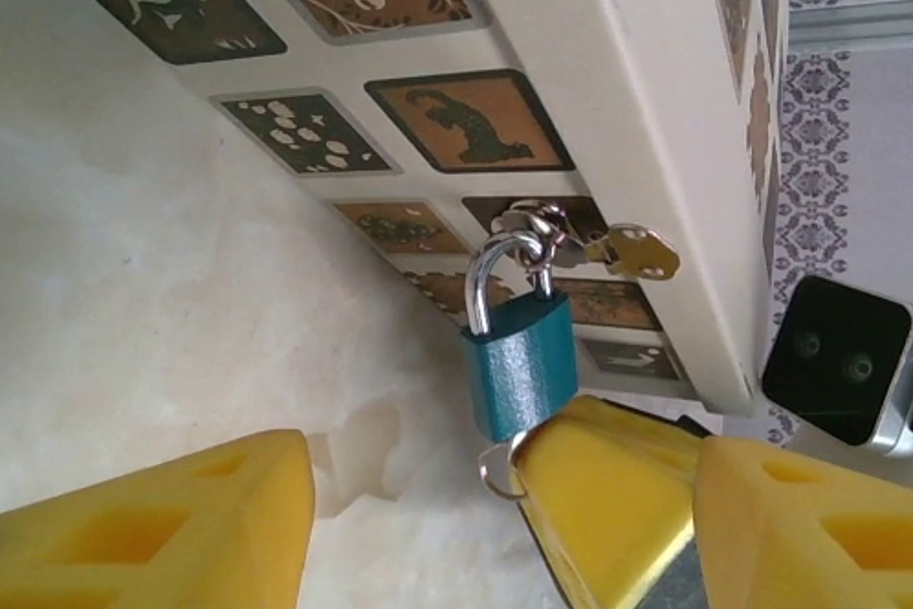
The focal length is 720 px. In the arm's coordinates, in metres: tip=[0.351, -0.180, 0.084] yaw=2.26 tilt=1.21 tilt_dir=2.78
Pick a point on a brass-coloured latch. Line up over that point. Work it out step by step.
Brass-coloured latch: at (631, 250)
Going straight down, the gripper lands at: (129, 412)
Offset right in the image ≈ 0.056 m
Offset up in the image ≈ 0.027 m
Image right, in the arm's axes = (cos(yaw), sin(yaw)) = (cos(2.26), sin(2.26)) = (-0.636, 0.772)
Image up, in the arm's axes = (-sin(yaw), cos(yaw)) = (-0.772, -0.636)
Move = offset right × image right + offset up × image up = 0.056 × (-0.636, 0.772) + 0.027 × (-0.772, -0.636) = (-0.056, 0.026) m
New position = tip + move = (0.351, -0.180) + (-0.056, 0.026) = (0.295, -0.154) m
Distance to move = √((-0.056)² + 0.026²) = 0.062 m
Lined up before the move (within 0.02 m)? 0.062 ≥ 0.02, so no
